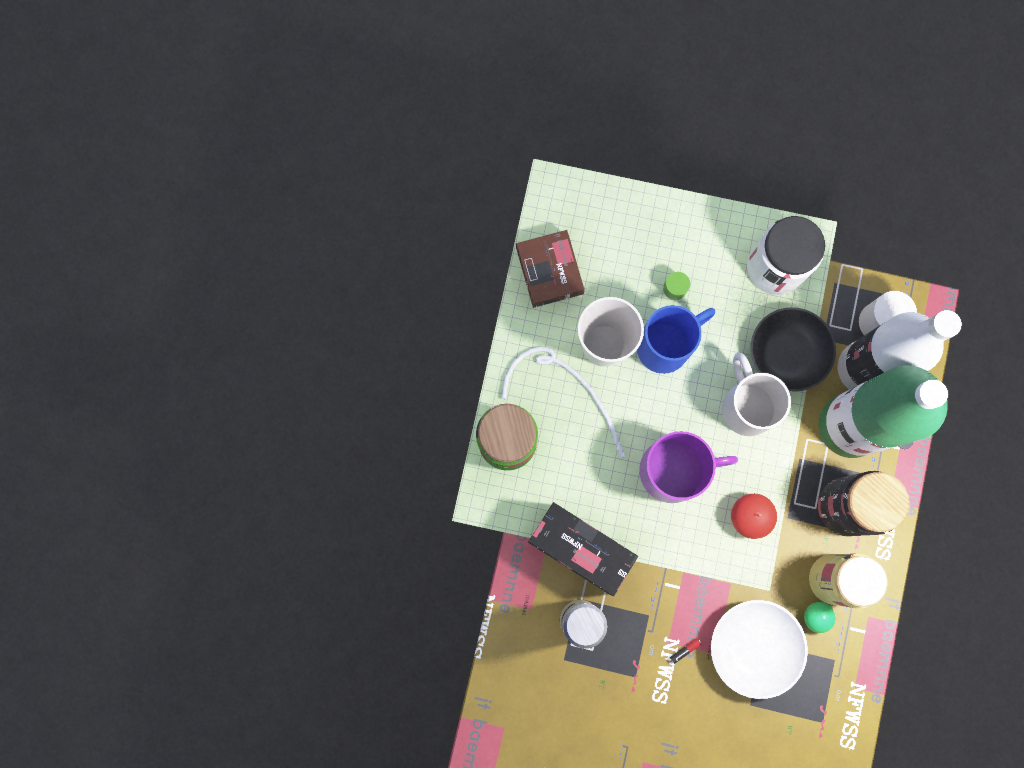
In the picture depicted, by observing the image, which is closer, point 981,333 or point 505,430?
point 505,430

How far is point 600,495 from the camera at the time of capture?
1529mm

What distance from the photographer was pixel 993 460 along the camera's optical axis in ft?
7.21

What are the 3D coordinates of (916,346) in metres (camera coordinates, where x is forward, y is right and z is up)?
(1.320, 0.468, 0.043)

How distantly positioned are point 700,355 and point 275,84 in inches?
47.50

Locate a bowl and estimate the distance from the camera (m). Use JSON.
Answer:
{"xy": [794, 348], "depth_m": 1.553}

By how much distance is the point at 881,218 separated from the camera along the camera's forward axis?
2.27m

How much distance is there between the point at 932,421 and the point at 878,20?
1.34 m

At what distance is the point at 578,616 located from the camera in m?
1.37

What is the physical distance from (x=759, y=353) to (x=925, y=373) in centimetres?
28.2

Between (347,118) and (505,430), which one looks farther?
(347,118)

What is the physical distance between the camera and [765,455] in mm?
1536

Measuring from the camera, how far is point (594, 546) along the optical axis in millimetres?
1444

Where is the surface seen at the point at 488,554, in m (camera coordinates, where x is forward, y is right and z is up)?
(2.178, -0.045, -0.326)

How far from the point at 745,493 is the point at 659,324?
0.26 meters

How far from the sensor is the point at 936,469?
219.7 cm

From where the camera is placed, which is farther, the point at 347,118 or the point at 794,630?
the point at 347,118

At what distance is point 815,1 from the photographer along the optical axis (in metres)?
2.34
